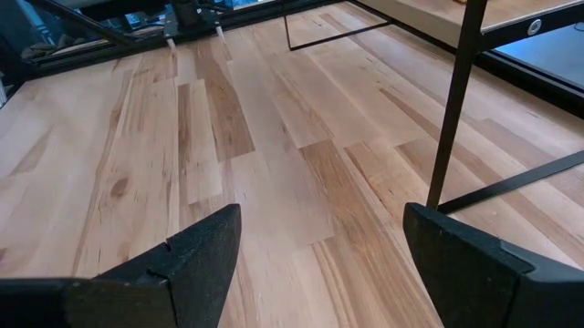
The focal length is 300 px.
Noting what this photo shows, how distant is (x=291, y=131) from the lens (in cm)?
35.4

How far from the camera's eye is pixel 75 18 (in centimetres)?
57.3

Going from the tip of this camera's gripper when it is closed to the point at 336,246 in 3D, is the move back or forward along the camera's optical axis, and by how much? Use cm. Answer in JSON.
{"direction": "forward", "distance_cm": 12.4}

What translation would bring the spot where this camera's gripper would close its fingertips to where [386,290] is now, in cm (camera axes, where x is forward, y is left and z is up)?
(9.4, -5.1, -6.9)

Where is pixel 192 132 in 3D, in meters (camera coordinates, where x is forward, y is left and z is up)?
(0.383, 0.135, 0.041)

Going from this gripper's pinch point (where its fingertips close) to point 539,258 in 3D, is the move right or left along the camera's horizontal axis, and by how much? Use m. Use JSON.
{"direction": "right", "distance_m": 0.042}

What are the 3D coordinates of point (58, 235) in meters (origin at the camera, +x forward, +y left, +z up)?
(0.284, 0.232, -0.069)

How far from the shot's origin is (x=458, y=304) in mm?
75

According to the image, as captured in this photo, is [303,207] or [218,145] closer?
[303,207]

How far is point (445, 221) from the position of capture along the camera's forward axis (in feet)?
0.279

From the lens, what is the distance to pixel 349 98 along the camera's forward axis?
38.8 cm

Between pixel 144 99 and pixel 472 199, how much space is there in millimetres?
472

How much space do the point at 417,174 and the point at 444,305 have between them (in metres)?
0.210

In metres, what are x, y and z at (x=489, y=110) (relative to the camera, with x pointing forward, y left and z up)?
(0.329, -0.216, 0.060)

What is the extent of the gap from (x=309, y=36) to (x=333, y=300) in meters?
0.498

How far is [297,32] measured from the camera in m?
0.599

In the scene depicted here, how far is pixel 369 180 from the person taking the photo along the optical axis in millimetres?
279

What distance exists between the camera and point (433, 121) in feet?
1.078

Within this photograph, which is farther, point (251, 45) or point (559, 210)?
point (251, 45)

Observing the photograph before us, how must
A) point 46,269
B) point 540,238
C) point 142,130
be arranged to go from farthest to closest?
1. point 142,130
2. point 46,269
3. point 540,238

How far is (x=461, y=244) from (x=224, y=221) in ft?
0.212

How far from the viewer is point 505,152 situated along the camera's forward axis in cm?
28.0

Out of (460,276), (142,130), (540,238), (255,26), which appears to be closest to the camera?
(460,276)

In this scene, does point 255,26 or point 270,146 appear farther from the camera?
point 255,26

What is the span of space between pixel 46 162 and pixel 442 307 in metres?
0.475

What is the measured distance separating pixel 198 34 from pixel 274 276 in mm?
605

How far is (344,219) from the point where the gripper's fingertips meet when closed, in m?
0.148
